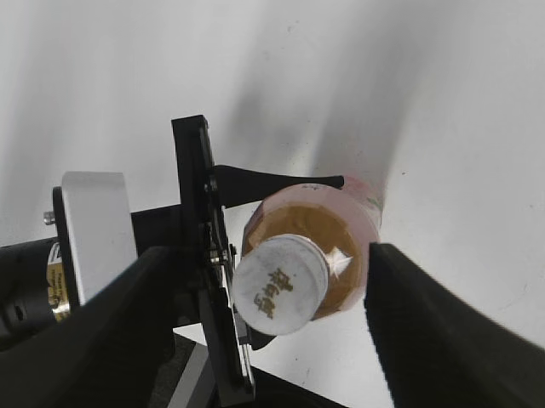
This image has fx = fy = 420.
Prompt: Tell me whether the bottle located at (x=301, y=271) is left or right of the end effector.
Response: right

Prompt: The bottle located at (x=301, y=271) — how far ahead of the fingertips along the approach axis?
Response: 1.2 centimeters

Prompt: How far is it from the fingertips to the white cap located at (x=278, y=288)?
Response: 1.8 centimeters

